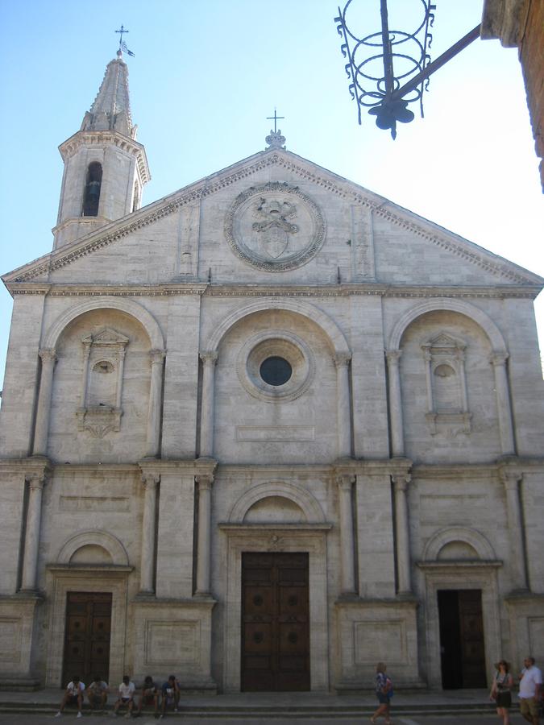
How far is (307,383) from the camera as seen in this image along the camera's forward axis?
22.7 metres

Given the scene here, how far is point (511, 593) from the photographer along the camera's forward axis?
20.4m

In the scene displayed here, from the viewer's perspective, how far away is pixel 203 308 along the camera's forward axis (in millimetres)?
23141

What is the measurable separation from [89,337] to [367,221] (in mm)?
9102

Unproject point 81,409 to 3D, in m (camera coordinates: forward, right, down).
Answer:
(22.25, -5.39, 1.34)

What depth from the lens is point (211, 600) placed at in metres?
20.2

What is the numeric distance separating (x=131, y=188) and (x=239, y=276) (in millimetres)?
9976

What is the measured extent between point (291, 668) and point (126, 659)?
427 cm

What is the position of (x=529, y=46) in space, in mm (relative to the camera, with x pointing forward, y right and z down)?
(6605, 2162, -2660)

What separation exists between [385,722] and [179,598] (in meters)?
6.18

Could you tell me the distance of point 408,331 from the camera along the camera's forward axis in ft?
76.5

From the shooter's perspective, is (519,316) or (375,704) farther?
(519,316)

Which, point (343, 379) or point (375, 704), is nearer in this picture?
point (375, 704)

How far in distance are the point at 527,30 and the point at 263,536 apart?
16.6 meters

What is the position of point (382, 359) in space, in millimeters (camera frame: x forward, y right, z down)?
(22500, 3162, -81)

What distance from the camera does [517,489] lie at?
69.6 ft

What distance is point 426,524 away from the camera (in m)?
21.3

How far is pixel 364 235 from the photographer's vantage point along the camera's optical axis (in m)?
24.0

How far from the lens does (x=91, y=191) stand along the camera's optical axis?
100.0 ft

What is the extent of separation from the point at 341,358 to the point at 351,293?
2046 mm
